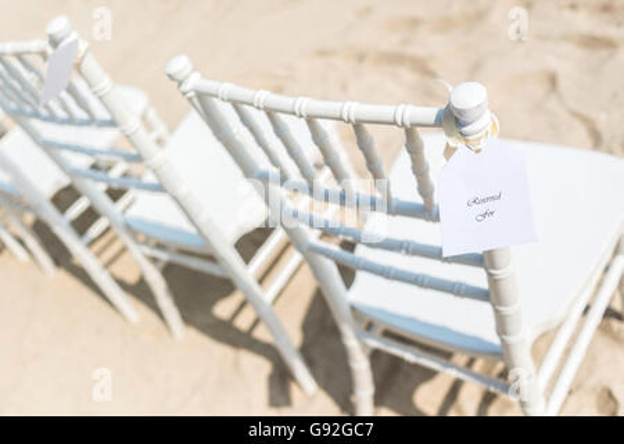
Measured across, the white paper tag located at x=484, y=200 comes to 3.1 inches.
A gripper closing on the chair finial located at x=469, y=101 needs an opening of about 1.3 inches.
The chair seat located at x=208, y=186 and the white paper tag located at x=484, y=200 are 29.0 inches apart.
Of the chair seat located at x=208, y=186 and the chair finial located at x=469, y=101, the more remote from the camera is the chair seat.
